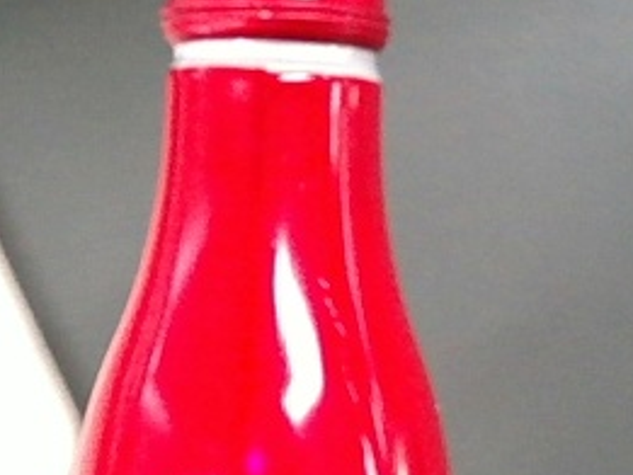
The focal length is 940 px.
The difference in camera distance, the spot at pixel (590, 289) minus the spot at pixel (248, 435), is 31.7 centimetres.
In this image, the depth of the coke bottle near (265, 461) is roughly 10.3 centimetres.
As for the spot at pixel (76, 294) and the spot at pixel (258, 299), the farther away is the spot at pixel (76, 294).
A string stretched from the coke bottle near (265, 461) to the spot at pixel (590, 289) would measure 34.3 centimetres.
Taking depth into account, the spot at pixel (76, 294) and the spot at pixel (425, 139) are 16.5 centimetres apart.
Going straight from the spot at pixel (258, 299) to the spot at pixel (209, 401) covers 1.3 centimetres.
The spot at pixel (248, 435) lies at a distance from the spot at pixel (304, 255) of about 2.1 centimetres.
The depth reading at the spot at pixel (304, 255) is 10.8 centimetres.
